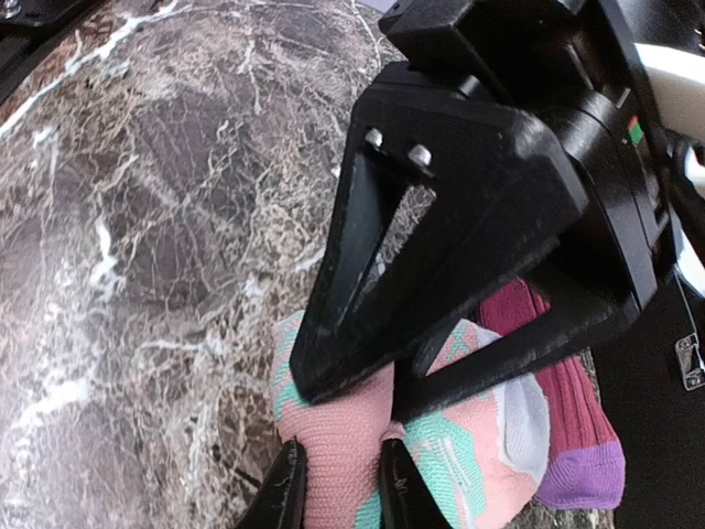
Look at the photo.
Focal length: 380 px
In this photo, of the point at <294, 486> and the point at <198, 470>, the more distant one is the point at <198, 470>.
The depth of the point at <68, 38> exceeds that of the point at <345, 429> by 6.2 cm.
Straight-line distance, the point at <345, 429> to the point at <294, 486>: 2.1 cm.
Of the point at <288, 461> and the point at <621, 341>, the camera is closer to the point at <288, 461>.
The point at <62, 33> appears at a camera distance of 14.9 cm.
